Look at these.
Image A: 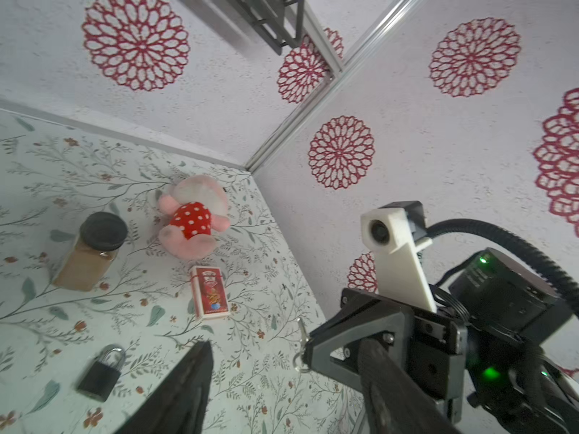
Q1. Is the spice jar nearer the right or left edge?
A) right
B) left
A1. B

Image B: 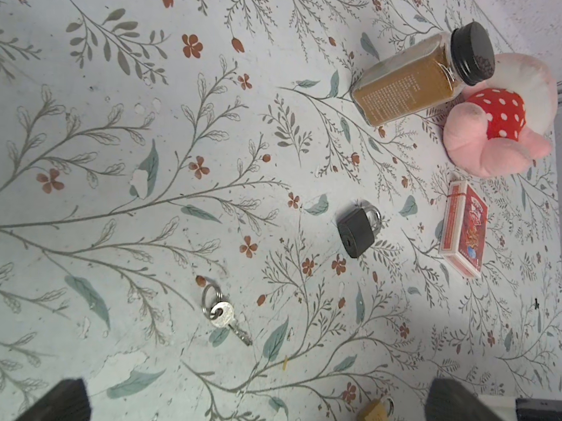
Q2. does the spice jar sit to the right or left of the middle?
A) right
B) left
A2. A

